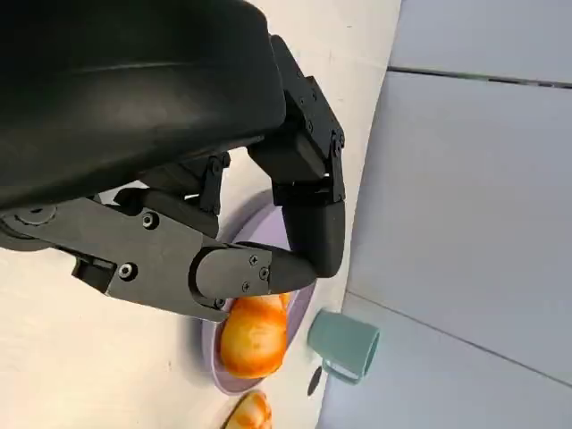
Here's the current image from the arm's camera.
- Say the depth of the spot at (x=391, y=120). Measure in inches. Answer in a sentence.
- Measured from the camera, the spot at (x=391, y=120) is 22.1 inches away.
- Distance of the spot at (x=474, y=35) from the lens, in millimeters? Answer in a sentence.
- From the lens, the spot at (x=474, y=35) is about 466 millimeters away.
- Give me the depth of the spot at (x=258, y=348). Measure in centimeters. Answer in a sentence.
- The spot at (x=258, y=348) lies at roughly 30.6 centimeters from the camera.
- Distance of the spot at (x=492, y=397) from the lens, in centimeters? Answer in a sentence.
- Measured from the camera, the spot at (x=492, y=397) is 56.4 centimeters away.
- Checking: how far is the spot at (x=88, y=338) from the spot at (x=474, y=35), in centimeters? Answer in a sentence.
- A straight line from the spot at (x=88, y=338) to the spot at (x=474, y=35) would be 54.7 centimeters long.
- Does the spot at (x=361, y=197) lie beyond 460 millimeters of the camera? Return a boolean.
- True
